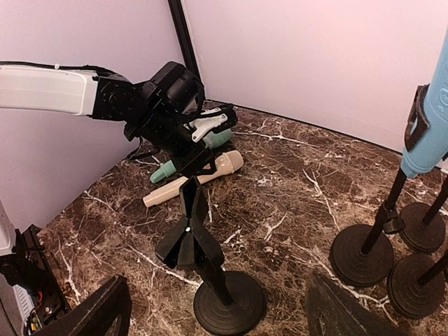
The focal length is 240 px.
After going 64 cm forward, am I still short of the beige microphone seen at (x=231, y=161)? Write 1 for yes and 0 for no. 0
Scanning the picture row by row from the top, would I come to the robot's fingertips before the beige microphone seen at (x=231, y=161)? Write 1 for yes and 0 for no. 0
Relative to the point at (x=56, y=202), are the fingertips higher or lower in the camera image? lower
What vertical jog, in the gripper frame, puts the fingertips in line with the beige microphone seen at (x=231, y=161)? 11.8 cm down
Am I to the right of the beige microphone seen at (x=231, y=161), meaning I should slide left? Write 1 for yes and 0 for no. 0
